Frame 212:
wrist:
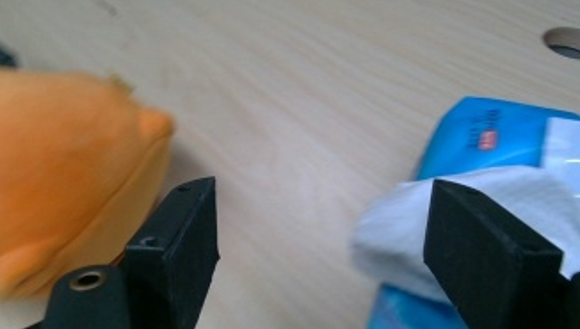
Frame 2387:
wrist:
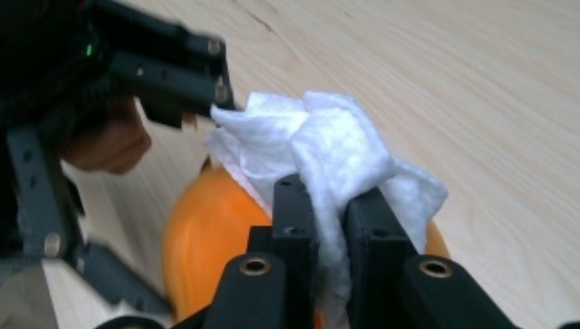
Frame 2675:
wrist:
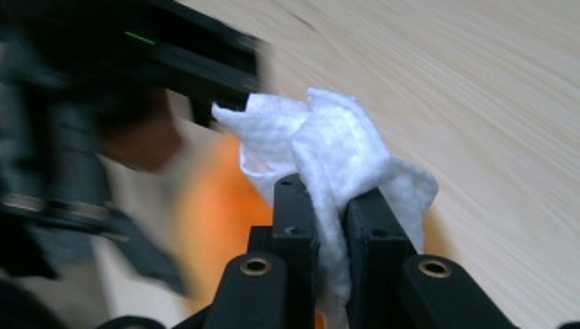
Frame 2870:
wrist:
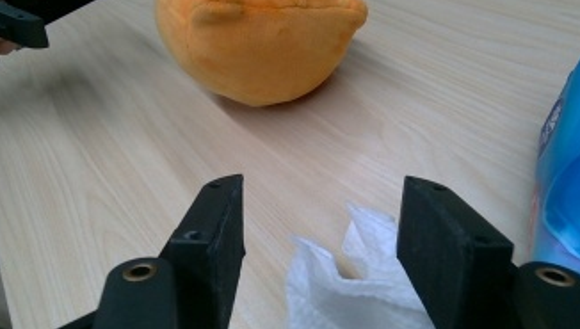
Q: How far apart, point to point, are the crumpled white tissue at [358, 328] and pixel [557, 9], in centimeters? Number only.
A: 28.8
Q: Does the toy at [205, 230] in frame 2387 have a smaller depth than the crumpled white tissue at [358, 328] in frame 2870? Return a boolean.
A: True
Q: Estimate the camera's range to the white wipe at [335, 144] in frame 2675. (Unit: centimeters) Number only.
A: 9.8
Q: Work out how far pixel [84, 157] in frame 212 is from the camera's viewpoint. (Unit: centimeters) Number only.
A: 15.9
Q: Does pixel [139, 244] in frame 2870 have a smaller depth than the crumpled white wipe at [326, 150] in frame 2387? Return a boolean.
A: False
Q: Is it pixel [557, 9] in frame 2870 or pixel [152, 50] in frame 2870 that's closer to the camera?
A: pixel [557, 9] in frame 2870
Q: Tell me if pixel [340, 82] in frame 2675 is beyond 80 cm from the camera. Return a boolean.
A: False
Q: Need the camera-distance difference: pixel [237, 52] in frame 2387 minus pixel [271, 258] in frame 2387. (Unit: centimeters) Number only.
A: 31.9
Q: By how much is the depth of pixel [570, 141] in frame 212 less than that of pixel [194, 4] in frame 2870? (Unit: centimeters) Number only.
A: 7.5
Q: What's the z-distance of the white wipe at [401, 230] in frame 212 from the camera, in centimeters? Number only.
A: 11.5
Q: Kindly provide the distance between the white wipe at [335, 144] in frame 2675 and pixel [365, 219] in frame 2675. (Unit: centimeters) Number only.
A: 2.5
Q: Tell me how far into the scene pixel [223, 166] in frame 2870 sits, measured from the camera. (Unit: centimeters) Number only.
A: 26.4
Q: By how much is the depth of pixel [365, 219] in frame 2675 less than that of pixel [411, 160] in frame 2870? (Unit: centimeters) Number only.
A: 15.2
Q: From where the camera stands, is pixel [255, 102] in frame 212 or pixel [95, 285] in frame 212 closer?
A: pixel [95, 285] in frame 212
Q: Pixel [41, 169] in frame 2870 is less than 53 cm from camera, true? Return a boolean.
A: True
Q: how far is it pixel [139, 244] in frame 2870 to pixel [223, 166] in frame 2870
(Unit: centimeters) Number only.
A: 7.3
